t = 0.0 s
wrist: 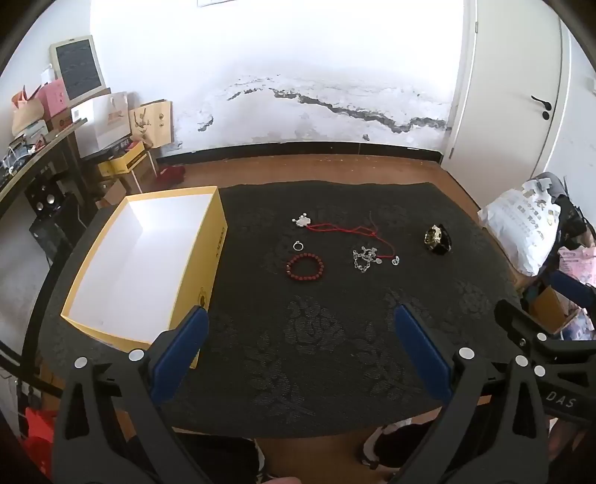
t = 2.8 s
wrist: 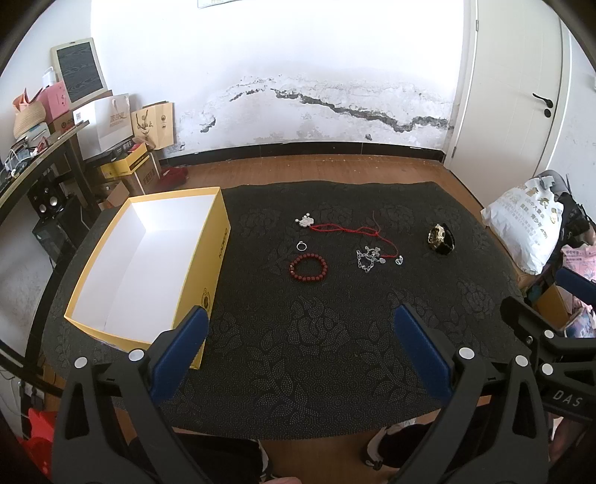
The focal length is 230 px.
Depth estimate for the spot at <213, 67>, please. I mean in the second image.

114 centimeters.

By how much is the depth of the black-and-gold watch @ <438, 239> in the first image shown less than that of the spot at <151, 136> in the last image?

84 centimeters.

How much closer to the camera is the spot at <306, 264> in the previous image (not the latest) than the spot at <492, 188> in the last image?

75 centimeters.

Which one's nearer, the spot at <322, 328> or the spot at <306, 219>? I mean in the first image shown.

The spot at <322, 328>.

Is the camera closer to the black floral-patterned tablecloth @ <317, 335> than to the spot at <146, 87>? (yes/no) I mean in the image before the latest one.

Yes.

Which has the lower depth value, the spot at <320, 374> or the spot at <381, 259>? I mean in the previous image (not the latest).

The spot at <320, 374>.

